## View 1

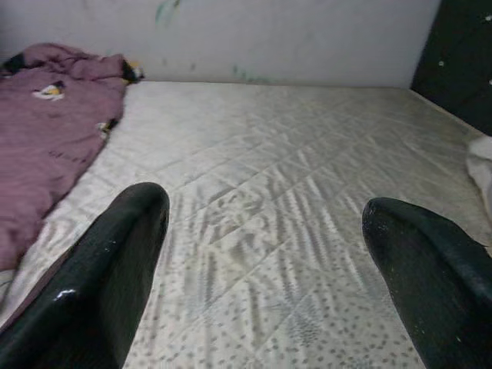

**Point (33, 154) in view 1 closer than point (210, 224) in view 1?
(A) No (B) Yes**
(A)

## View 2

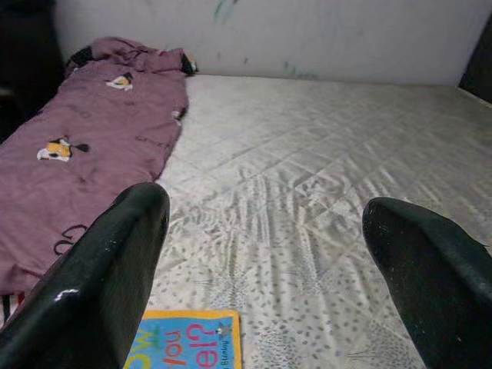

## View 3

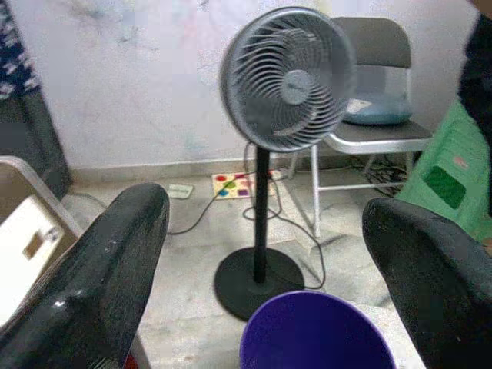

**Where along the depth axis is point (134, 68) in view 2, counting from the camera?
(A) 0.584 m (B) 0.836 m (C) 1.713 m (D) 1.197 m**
(D)

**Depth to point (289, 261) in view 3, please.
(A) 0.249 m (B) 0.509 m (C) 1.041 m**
(C)

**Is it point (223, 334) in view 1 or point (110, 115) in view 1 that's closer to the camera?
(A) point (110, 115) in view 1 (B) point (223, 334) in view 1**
(B)

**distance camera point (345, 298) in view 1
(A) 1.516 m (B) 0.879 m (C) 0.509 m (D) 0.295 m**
(C)

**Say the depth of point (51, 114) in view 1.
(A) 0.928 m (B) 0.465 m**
(A)

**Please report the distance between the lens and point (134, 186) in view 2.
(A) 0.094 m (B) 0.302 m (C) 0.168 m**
(A)

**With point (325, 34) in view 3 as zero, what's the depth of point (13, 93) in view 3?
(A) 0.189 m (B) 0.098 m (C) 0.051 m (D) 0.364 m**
(D)

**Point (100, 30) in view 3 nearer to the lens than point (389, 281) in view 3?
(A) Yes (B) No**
(B)

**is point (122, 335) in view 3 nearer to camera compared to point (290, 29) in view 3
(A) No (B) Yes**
(B)

